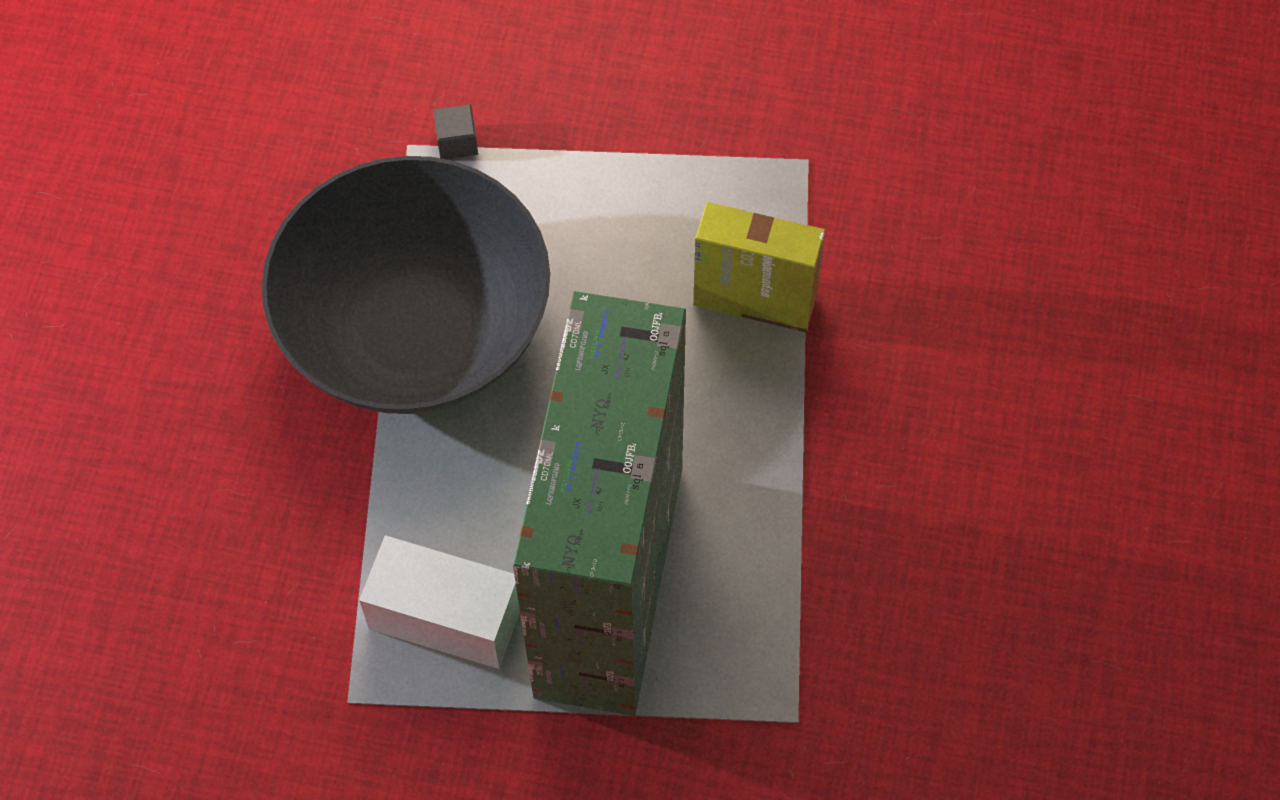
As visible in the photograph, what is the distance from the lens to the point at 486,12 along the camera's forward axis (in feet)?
5.130

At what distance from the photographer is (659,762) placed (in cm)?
133.3

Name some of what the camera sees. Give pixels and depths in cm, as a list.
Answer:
- box (602, 502): 117.0 cm
- bowl (406, 284): 146.5 cm

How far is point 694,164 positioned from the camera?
1508 mm

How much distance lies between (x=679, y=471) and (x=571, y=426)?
20.8 centimetres

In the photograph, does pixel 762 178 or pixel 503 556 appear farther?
pixel 762 178

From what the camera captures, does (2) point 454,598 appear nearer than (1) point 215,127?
Yes

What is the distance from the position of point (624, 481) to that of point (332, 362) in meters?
0.320

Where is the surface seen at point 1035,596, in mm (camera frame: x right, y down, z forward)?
(238, 118, 1376)

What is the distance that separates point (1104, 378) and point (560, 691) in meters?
0.401

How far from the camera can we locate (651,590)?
1305mm

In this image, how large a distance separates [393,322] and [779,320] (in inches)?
9.66

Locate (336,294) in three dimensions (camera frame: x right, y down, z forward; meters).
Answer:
(-0.193, -0.067, 1.455)

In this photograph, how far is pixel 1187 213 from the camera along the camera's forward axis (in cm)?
149.1

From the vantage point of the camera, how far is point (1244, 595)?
1375 mm

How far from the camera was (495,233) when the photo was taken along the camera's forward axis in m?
1.451

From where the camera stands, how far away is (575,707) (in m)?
1.346

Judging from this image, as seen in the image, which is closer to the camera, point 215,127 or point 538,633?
point 538,633
